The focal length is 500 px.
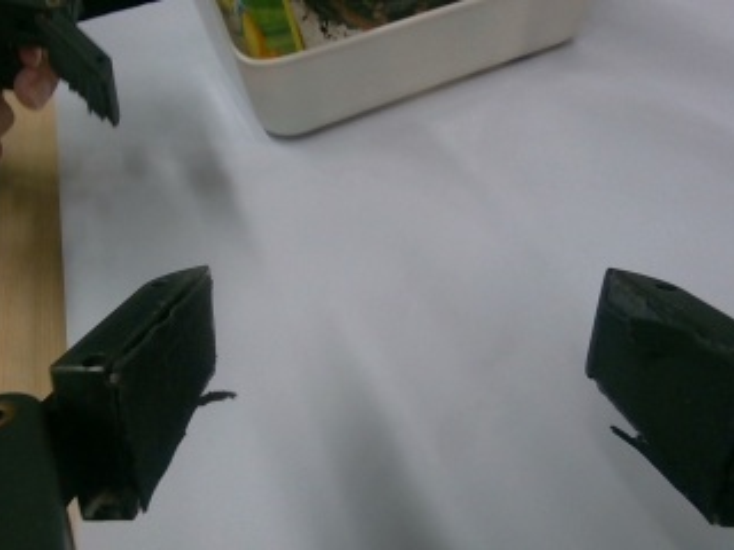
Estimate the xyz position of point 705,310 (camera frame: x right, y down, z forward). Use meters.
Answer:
(0.053, 0.006, 0.079)

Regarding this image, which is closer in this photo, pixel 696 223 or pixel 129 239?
pixel 696 223

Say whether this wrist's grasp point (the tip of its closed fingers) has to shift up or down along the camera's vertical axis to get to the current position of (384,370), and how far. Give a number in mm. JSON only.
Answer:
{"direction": "down", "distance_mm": 28}

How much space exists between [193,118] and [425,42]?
0.484 ft

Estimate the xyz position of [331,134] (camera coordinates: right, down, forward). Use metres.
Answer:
(-0.020, -0.079, 0.279)

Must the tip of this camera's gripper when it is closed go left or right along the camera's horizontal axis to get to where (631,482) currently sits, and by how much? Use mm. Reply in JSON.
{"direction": "right", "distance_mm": 73}

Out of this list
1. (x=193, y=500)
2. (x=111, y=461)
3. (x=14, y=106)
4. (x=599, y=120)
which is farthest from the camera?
(x=14, y=106)

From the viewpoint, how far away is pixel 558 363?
0.177m

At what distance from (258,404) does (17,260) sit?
180 mm

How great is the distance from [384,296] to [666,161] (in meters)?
0.154

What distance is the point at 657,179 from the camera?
23.2 cm

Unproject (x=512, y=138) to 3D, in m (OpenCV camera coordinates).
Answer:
(0.076, -0.071, 0.262)

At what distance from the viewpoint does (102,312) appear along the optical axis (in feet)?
0.697

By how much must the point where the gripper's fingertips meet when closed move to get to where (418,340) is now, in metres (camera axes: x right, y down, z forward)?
(0.014, 0.018, 0.076)

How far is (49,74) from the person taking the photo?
196 mm

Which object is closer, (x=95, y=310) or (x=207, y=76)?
(x=95, y=310)

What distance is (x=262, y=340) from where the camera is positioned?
0.195 m

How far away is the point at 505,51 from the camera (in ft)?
0.964

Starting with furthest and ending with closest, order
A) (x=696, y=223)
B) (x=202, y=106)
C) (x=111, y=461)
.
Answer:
(x=202, y=106) → (x=696, y=223) → (x=111, y=461)

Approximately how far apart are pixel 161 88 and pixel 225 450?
0.269 metres

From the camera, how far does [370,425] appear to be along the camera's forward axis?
0.553 ft

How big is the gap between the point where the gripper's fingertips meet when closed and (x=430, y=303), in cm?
8.9

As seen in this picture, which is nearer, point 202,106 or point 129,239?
point 129,239

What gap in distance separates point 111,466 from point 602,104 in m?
0.291

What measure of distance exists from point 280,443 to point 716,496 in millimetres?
127

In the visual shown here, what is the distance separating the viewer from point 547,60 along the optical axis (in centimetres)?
30.8

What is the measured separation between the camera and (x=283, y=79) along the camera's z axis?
240 mm
